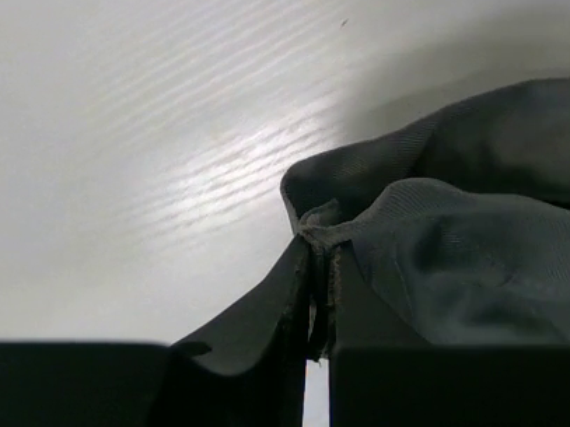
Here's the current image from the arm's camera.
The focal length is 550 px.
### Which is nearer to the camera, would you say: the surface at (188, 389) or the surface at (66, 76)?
the surface at (188, 389)

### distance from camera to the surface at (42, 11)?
0.224 m

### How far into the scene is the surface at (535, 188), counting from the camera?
0.186 m

